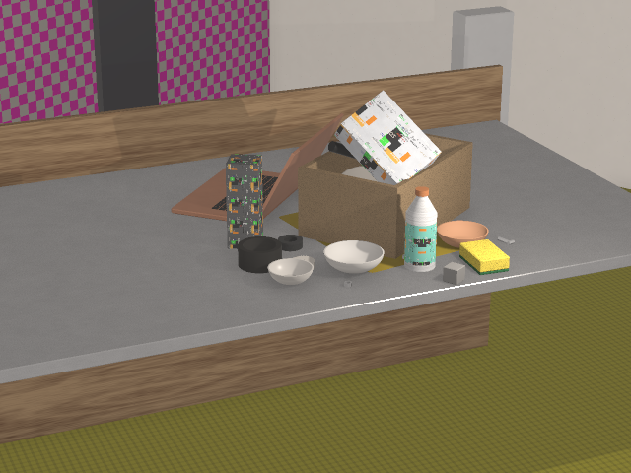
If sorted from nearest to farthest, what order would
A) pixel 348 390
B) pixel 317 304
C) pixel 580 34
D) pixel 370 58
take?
pixel 317 304, pixel 348 390, pixel 580 34, pixel 370 58

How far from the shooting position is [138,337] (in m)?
2.814

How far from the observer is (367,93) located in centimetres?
394.7

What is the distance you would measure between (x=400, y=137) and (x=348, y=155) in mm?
132

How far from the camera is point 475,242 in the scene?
10.449ft

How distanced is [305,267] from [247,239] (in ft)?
0.522

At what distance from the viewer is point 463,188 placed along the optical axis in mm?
3430

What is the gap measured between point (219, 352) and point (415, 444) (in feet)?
2.051

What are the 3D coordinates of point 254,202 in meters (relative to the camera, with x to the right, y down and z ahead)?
(-0.137, -0.077, 3.188)

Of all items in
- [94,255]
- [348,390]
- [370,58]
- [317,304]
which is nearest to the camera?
[317,304]

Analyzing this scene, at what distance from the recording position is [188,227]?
336.2 cm

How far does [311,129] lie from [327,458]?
90.3 cm

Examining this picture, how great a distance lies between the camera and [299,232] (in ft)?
10.846

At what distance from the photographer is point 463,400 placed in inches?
161.63

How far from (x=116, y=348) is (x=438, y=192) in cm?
92.3

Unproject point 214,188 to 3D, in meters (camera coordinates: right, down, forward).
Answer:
(-0.255, -0.121, 3.572)

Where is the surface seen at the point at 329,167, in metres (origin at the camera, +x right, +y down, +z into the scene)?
(0.034, -0.165, 3.347)

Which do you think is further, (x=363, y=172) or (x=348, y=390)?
(x=348, y=390)

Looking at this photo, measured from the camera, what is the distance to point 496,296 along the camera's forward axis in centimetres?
478.0

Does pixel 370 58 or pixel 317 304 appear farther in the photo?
pixel 370 58

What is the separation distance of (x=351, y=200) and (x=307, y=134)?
0.754 m

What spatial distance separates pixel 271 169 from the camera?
3.740 meters
